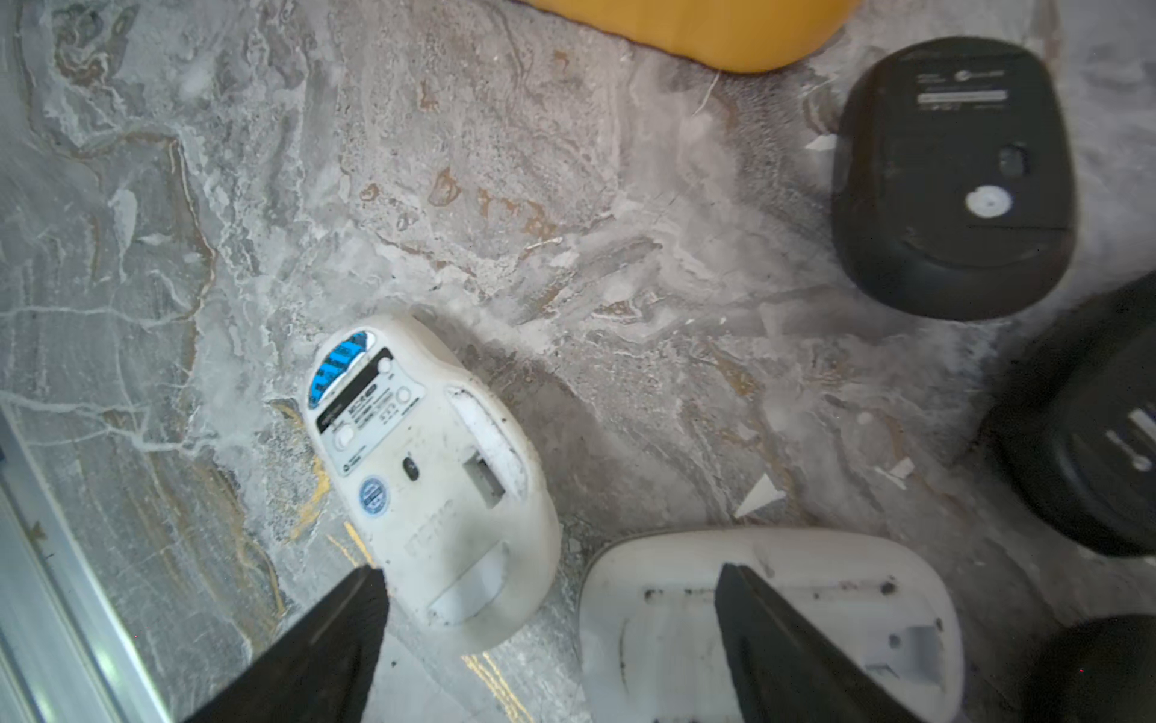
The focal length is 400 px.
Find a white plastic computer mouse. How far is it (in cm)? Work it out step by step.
Pixel: (427, 453)
Edge pixels: (355, 325), (521, 626)
Size in the image = sqrt((521 - 355)**2 + (626 - 325)**2) = 344 px
Actual size ~ 10.4 cm
Distance from the camera = focal length * actual size / size in the image = 400 * 10.4 / 344 = 12.1 cm
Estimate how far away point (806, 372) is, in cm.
15.1
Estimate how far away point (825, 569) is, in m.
0.12
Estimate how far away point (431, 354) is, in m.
0.14
